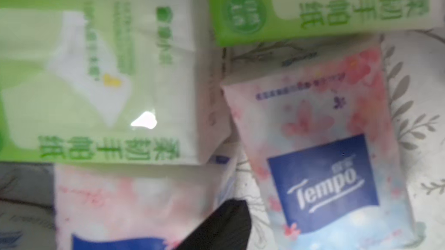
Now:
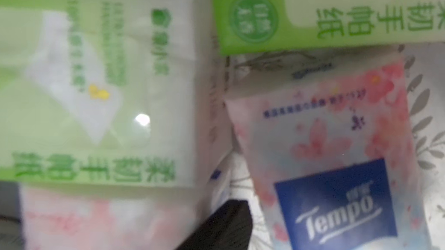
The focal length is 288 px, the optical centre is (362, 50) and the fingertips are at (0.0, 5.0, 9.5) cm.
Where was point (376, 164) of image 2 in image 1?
[357, 139]
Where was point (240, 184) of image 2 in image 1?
[241, 167]
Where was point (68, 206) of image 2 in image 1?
[97, 182]
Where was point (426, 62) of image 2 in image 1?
[405, 51]
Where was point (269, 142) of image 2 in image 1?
[261, 122]
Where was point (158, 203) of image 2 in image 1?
[176, 182]
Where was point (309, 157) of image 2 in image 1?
[298, 133]
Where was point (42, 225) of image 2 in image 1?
[73, 198]
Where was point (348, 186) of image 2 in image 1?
[333, 160]
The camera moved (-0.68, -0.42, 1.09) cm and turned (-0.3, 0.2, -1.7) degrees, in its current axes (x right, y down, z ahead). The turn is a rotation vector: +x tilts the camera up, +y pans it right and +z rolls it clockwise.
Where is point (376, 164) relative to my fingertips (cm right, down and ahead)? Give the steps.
In image 1: (357, 139)
Lens distortion: small
Without the rotation = (357, 139) rotated by (0.3, -0.2, 1.7) degrees = (353, 137)
Parallax in y = 137 - 164 = -27 px
Pixels from centre = 137 - 50 = 87 px
Depth = (focal length × move down - pixels from centre × move ahead) / parallax = (288 × (-0.42) - 87 × 1.09) / (-27) = (-120.96 - 94.83) / (-27) = -215.79 / (-27) = 8.0 cm
Right of the camera ≈ 0.4 cm
Down from the camera ≈ 3.0 cm
Offset = (right, down, depth) - fingertips = (0.4, 3.0, 8.0) - (0.0, 5.0, 9.5) = (0.4, -2.0, -1.5) cm
If I closed now, would that point be between the fingertips? no
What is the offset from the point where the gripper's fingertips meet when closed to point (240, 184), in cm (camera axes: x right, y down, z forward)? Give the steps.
In image 1: (241, 167)
Lens distortion: small
Without the rotation = (241, 167) rotated by (0.3, -0.2, 1.7) degrees = (237, 162)
Parallax in y = 162 - 184 = -22 px
Pixels from centre = 162 - 50 = 112 px
Depth = (focal length × move down - pixels from centre × move ahead) / parallax = (288 × (-0.42) - 112 × 1.09) / (-22) = (-120.96 - 122.08) / (-22) = -243.04 / (-22) = 11.0 cm
Right of the camera ≈ -4.7 cm
Down from the camera ≈ 4.8 cm
Offset = (right, down, depth) - fingertips = (-4.7, 4.8, 11.0) - (0.0, 5.0, 9.5) = (-4.7, -0.2, 1.5) cm
If I closed now, would that point be between the fingertips? maybe
